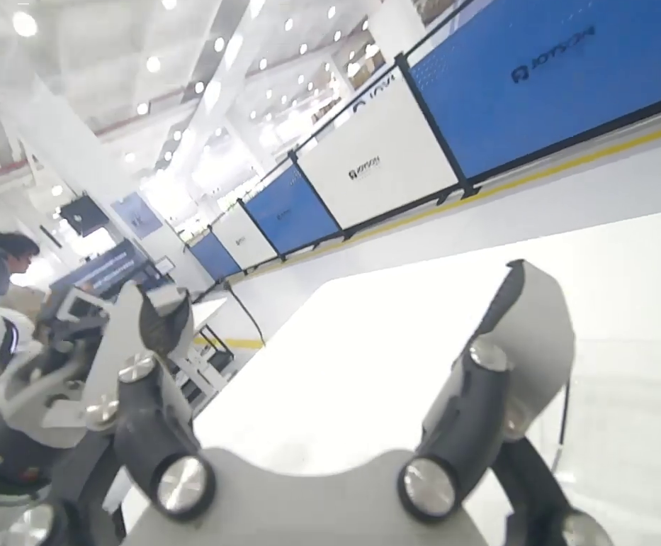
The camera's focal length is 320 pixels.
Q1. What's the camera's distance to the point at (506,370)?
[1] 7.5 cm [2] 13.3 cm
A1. [1] 7.5 cm

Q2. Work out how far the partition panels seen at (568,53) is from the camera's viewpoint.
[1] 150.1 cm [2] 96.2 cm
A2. [1] 150.1 cm

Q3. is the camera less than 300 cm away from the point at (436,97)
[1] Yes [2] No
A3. [1] Yes

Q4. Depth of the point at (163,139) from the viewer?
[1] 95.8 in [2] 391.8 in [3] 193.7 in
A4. [3] 193.7 in

